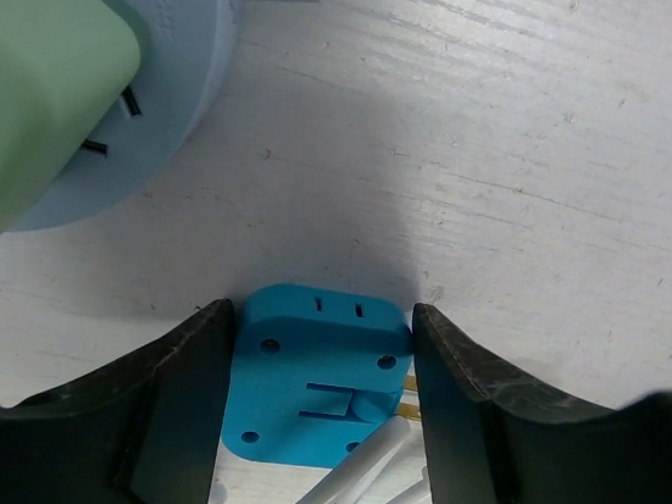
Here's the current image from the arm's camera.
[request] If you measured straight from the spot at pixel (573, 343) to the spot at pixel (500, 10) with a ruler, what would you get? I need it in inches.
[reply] 4.5 in
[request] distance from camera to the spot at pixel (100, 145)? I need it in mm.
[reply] 95 mm
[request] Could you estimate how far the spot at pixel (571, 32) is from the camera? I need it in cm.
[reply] 11.7 cm
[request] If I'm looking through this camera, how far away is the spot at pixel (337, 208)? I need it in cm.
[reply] 13.7 cm
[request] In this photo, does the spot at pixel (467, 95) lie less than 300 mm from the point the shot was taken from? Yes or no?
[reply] yes
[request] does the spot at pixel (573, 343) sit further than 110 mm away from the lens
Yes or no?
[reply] yes
